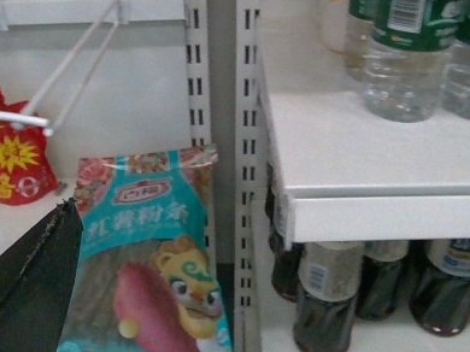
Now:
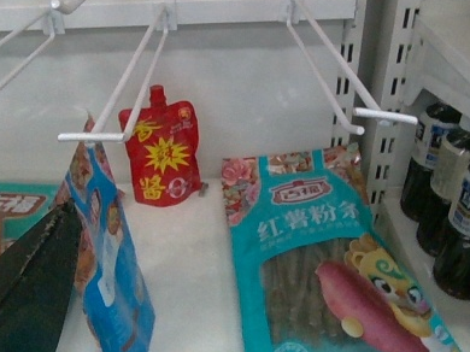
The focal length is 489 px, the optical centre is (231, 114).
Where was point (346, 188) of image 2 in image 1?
[186, 189]
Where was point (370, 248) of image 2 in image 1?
[182, 250]
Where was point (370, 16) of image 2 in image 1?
[217, 17]
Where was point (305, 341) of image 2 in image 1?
[85, 341]
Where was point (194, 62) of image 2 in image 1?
[38, 62]
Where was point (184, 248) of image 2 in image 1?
hidden
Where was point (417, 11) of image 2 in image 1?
[257, 12]
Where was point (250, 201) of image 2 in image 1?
[95, 201]
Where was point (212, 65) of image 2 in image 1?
[57, 65]
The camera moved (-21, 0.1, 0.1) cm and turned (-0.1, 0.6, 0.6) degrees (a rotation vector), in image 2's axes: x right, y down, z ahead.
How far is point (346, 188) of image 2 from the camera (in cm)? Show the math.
In image 1: (186, 189)
Lens distortion: small
Without the rotation = (186, 189) rotated by (0.1, -0.6, -0.6) degrees = (182, 189)
Parallax in x = 182 - 346 = -164 px
Pixels from centre = 182 - 231 = -49 px
Depth = (focal length × move right - pixels from centre × move ahead) / parallax = (489 × (-21) - (-49) × 0.1) / (-164) = (-10269 - (-4.9)) / (-164) = -10264.1 / (-164) = 62.6 cm
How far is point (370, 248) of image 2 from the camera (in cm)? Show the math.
In image 1: (182, 250)
Lens distortion: small
Without the rotation = (182, 250) rotated by (0.1, -0.6, -0.6) degrees = (178, 250)
Parallax in x = 178 - 370 = -192 px
Pixels from centre = 178 - 231 = -53 px
Depth = (focal length × move right - pixels from centre × move ahead) / parallax = (489 × (-21) - (-53) × 0.1) / (-192) = (-10269 - (-5.3)) / (-192) = -10263.7 / (-192) = 53.5 cm
